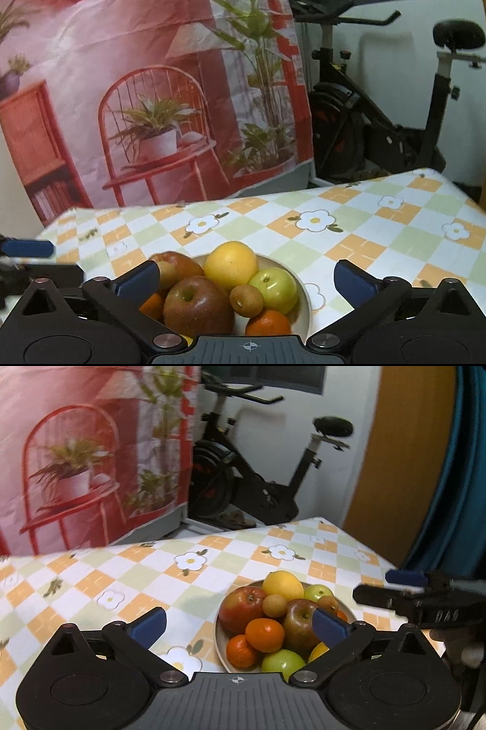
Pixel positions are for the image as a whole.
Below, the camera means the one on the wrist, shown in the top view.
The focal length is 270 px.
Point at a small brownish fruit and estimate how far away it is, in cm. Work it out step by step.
Pixel: (246, 300)
Edges: (232, 309), (260, 293)
Apparent span = √((260 − 232)² + (309 − 293)²) = 32 px
Real span ≈ 2.5 cm
Distance = focal length × real span / apparent span = 270 × 2.5 / 32 = 21.1 cm
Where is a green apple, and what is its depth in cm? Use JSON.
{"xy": [274, 289], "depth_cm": 21.8}
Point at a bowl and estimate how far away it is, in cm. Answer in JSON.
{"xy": [304, 303], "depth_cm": 21.7}
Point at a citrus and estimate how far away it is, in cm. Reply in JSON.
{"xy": [231, 265], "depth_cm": 24.5}
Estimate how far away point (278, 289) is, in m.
0.218
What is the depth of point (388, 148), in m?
1.006
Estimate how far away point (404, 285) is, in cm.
7.8
